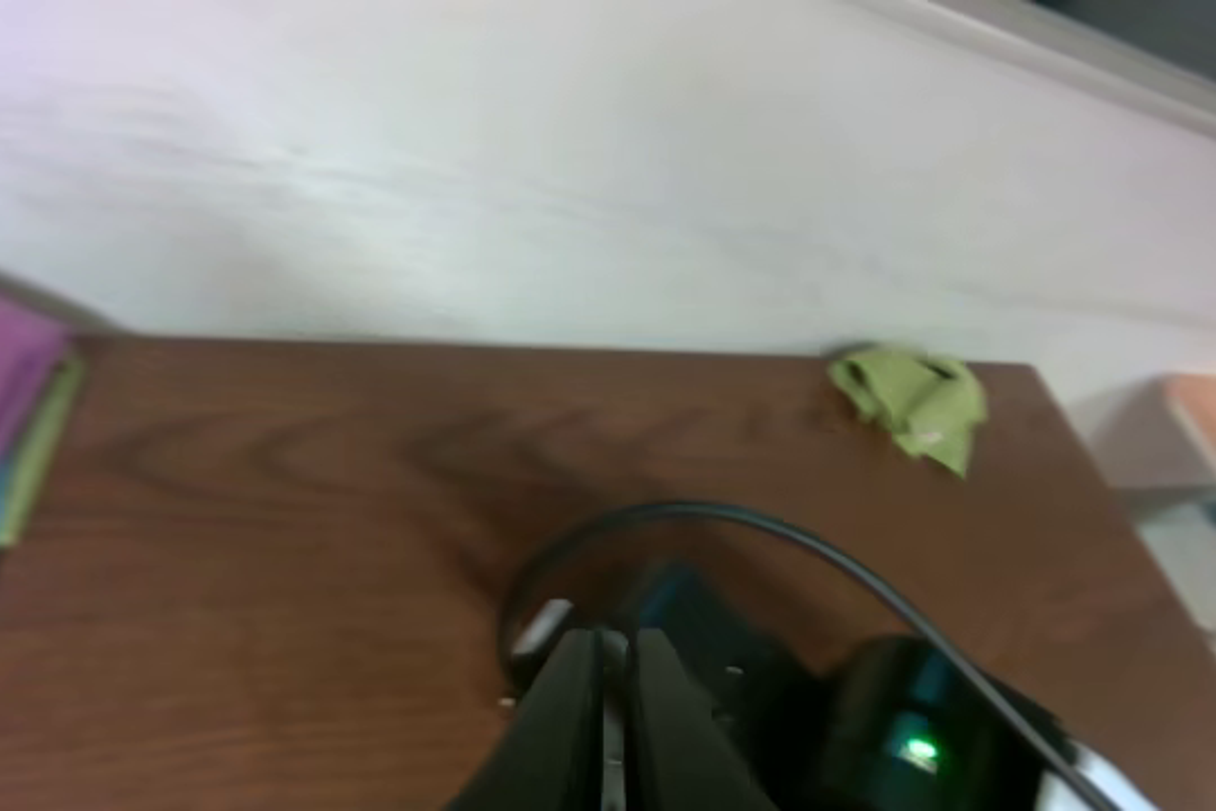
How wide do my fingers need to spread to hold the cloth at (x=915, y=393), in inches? 3.9 in
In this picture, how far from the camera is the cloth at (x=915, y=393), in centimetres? 80.3 cm
